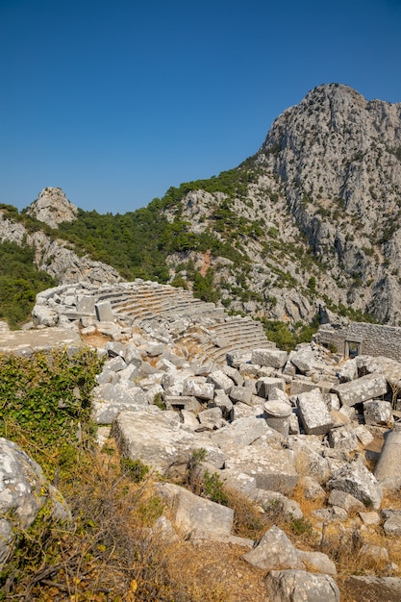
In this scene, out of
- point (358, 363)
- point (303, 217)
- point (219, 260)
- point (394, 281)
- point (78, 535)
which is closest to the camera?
point (78, 535)

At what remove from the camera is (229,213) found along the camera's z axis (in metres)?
53.5

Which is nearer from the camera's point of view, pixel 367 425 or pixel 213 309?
pixel 367 425

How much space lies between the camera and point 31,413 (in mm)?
3758

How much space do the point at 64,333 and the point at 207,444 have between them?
108 inches

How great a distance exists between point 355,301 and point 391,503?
5269cm

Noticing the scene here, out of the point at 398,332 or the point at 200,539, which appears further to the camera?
the point at 398,332

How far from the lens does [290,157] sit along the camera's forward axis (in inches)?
2808

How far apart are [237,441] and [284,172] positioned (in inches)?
2928

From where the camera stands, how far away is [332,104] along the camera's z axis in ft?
230

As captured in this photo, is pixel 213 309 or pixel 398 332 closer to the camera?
pixel 398 332

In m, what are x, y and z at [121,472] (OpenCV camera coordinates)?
(-0.89, 1.94, 3.81)

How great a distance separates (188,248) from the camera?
44.9 m

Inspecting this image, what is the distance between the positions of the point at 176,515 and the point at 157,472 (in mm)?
648

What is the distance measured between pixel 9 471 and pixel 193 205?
54760 millimetres

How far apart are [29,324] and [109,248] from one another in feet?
95.8

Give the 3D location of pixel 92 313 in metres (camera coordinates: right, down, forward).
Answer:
(-4.12, 0.46, 12.90)

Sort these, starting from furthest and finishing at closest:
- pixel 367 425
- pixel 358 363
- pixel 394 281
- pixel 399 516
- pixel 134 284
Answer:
pixel 394 281 → pixel 134 284 → pixel 358 363 → pixel 367 425 → pixel 399 516

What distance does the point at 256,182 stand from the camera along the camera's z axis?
2739 inches

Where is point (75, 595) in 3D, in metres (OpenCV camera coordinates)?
(-0.75, 1.76, 2.02)

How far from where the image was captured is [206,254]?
4447 cm

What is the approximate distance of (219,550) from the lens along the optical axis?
3.13 metres

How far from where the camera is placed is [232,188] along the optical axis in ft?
206
